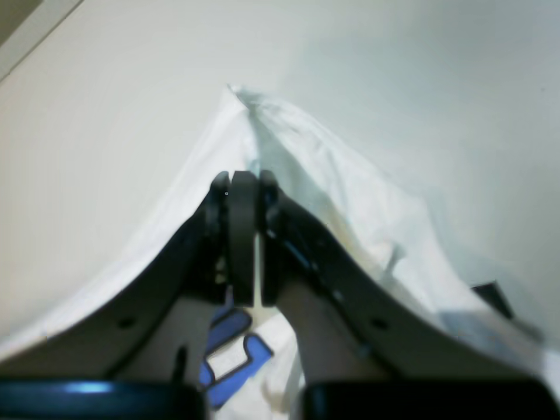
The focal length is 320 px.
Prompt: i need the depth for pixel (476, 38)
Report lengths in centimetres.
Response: 21.7 cm

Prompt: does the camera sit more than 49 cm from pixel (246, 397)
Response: no

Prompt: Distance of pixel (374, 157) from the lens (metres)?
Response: 0.228 m

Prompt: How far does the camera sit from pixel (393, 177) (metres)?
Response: 0.218 m

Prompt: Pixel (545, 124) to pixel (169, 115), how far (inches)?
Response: 11.4 in

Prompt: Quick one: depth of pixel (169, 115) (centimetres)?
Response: 30.3 cm

